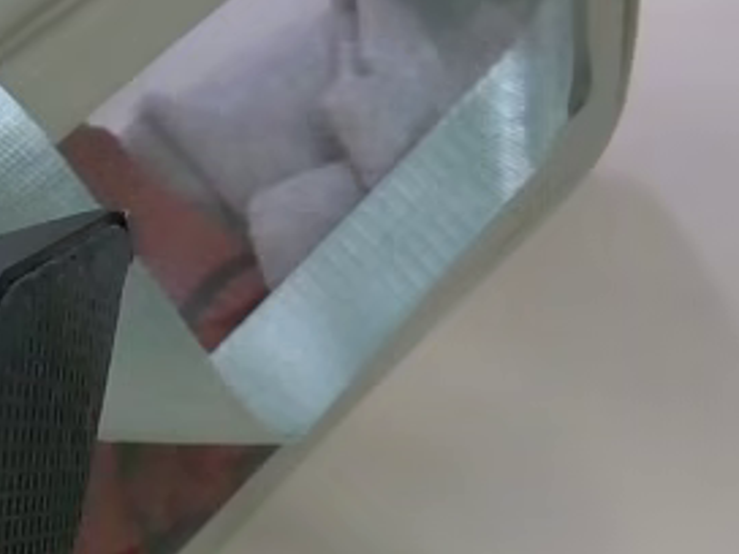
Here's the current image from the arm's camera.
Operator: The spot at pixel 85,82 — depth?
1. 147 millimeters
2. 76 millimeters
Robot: 1
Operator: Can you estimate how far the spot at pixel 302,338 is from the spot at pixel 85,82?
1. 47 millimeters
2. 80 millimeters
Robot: 2
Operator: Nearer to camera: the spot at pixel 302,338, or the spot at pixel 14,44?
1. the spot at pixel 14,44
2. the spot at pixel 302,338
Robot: 1
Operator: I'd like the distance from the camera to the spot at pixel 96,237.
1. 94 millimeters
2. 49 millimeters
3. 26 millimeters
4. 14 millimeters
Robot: 1
